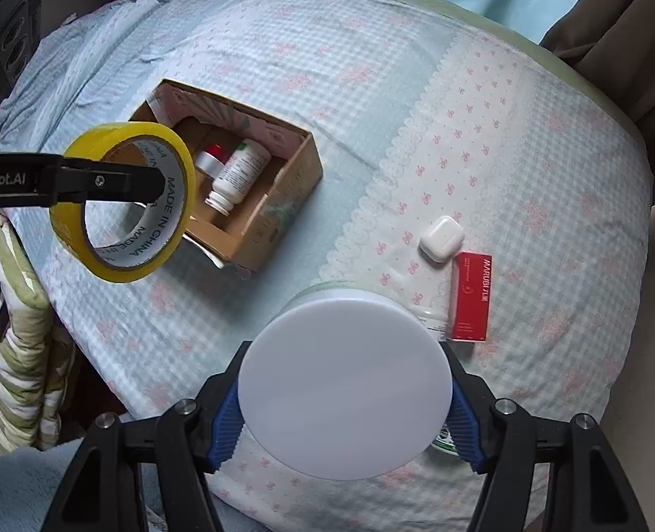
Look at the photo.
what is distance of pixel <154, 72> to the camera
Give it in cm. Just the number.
50.4
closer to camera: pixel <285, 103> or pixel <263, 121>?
pixel <263, 121>
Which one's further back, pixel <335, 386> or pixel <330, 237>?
pixel <330, 237>
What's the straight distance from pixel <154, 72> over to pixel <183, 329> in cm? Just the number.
60.4
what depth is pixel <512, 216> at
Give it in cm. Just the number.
34.8
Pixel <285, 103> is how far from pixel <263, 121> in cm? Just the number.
13.1
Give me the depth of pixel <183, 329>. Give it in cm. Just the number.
38.7
